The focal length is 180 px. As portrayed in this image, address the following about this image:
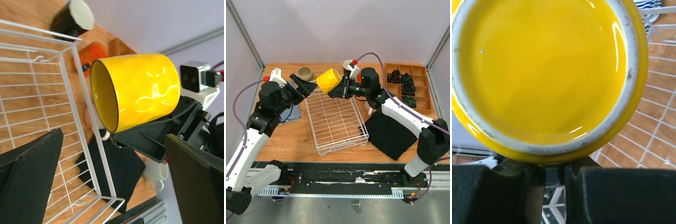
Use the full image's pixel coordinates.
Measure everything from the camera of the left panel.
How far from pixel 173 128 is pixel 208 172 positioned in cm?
17.8

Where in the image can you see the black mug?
(74, 16)

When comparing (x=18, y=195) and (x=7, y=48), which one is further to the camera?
(x=7, y=48)

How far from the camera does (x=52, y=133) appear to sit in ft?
0.444

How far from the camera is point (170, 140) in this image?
0.444 feet

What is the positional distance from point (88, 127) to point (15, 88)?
0.771ft

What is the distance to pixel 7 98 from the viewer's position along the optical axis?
0.397 meters

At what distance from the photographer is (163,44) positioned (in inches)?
35.03

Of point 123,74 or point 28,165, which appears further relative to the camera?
point 123,74

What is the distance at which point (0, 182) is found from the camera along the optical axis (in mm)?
72

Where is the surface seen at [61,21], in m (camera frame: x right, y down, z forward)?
(-0.133, -0.239, 0.479)

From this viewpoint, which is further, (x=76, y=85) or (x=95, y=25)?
(x=95, y=25)

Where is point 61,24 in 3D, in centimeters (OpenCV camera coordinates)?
(-13.3, -23.1, 48.4)

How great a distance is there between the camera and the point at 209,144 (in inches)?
11.26

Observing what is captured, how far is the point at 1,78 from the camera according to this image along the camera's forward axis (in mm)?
399

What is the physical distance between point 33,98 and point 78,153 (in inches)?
7.61

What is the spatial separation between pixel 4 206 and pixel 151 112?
0.161 meters

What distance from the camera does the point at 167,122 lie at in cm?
25.2
